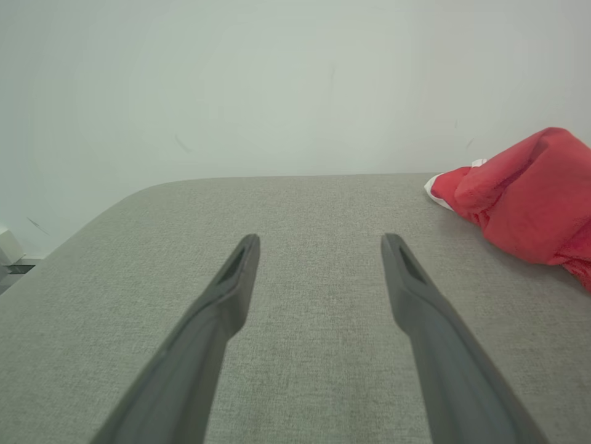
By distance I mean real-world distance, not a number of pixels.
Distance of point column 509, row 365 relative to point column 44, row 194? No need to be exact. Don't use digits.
ninety-two centimetres
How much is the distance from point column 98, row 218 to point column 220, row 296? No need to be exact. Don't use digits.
forty-two centimetres
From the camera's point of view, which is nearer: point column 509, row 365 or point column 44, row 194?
point column 509, row 365
